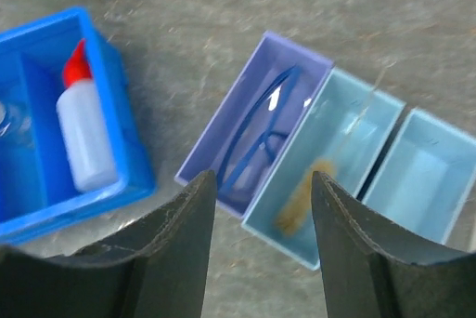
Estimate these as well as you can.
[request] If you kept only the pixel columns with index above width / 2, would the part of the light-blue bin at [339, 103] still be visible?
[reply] Yes.
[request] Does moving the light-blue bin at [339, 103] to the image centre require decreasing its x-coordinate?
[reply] Yes.
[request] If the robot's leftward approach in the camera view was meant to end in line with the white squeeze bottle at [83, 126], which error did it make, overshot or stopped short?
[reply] Stopped short.
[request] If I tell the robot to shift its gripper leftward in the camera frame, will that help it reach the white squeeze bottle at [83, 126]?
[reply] Yes.
